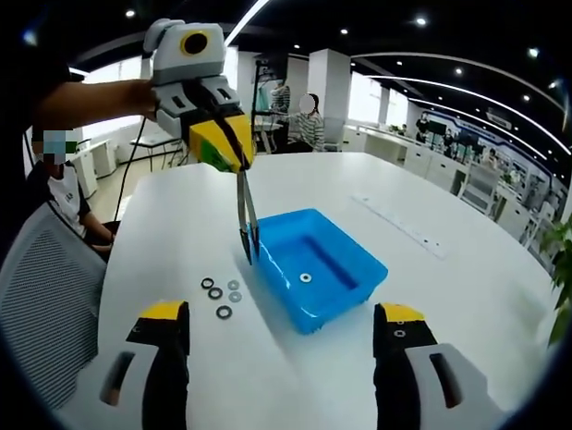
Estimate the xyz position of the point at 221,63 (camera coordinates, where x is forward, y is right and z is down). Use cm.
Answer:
(15.0, -6.7, -15.9)

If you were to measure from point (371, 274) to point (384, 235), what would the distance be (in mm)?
173

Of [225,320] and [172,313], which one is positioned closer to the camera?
[172,313]

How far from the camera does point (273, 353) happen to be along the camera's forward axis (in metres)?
0.16

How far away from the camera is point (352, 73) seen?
152.41 inches

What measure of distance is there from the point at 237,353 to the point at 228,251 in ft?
0.54

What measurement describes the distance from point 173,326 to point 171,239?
275 mm

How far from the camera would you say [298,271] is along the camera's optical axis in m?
0.27

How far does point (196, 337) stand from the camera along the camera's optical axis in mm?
165

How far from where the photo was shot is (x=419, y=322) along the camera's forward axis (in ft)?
0.23

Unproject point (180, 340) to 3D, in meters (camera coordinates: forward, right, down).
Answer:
(0.067, -0.049, 0.058)

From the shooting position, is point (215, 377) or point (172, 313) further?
point (215, 377)

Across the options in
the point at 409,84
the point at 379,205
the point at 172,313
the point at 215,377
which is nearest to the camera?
the point at 172,313

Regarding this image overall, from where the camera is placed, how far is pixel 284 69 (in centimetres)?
144.8

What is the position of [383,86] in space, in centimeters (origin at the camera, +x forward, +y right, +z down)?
(436.2, 289.7, -383.7)

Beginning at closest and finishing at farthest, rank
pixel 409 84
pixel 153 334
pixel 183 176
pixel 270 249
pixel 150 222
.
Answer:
pixel 153 334 → pixel 270 249 → pixel 150 222 → pixel 183 176 → pixel 409 84

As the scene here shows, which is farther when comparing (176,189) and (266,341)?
(176,189)

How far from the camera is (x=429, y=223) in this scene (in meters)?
0.42

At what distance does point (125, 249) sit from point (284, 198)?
36.6 cm

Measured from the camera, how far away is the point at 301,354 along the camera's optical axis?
0.16 metres

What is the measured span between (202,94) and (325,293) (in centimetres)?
26.7

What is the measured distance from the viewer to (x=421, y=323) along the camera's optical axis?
6.9cm

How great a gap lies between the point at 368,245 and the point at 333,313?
20.2 cm
